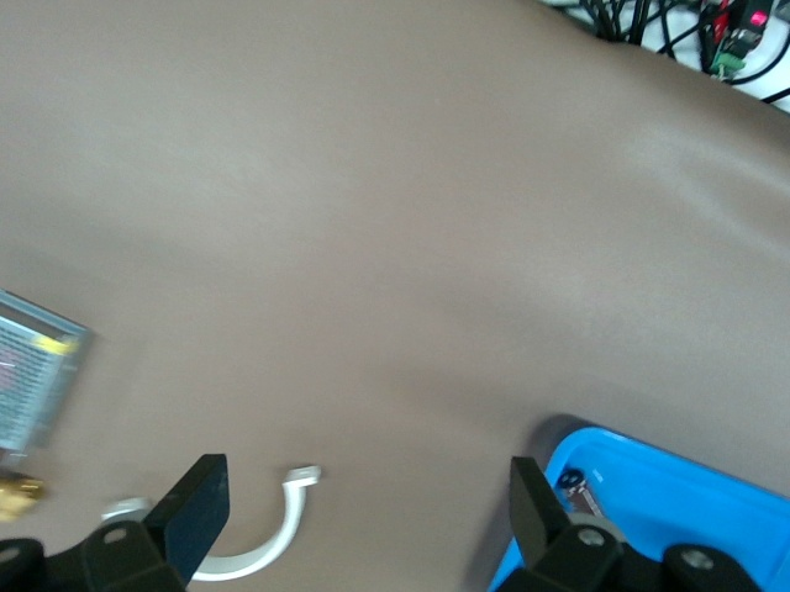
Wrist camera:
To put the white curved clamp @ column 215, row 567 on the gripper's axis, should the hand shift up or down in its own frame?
down
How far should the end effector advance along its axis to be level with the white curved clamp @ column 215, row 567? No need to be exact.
29 cm
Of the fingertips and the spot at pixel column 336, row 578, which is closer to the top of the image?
the fingertips
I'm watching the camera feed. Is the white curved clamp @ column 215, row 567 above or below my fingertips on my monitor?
below
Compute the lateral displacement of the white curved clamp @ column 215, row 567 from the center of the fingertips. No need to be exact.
left: 17 cm
